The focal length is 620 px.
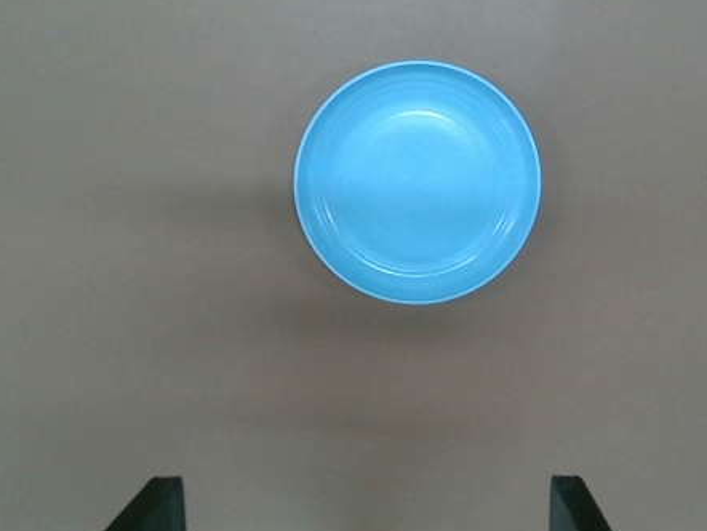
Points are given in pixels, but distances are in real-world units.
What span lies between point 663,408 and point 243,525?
0.424 metres

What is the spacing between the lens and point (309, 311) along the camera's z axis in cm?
55.5

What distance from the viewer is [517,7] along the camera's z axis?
472mm

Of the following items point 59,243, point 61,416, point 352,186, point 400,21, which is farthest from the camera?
point 61,416

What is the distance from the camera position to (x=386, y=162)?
50.8 cm

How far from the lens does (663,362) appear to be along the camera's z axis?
55.4 centimetres

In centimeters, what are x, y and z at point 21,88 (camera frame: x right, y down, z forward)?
(-26.2, -14.0, 51.1)

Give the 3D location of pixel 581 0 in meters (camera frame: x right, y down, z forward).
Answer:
(0.179, -0.208, 0.467)

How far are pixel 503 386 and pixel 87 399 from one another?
38.3 centimetres

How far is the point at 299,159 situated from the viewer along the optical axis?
1.598ft

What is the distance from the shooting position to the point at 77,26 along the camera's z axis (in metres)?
0.494

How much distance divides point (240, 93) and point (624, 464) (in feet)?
1.621

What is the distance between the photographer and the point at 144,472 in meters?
0.612

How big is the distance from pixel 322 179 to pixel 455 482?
321 millimetres

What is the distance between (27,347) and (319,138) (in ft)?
1.069

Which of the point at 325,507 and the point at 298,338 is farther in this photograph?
the point at 325,507

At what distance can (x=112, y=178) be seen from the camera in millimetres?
529

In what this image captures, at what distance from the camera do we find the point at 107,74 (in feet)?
1.653

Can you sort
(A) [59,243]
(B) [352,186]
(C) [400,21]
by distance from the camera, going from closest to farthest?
(C) [400,21] → (B) [352,186] → (A) [59,243]

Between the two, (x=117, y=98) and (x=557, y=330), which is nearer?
(x=117, y=98)

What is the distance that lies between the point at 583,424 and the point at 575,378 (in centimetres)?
5.1

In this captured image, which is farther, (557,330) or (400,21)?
(557,330)

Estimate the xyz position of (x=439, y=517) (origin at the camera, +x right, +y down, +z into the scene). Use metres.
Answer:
(0.086, 0.250, 0.614)
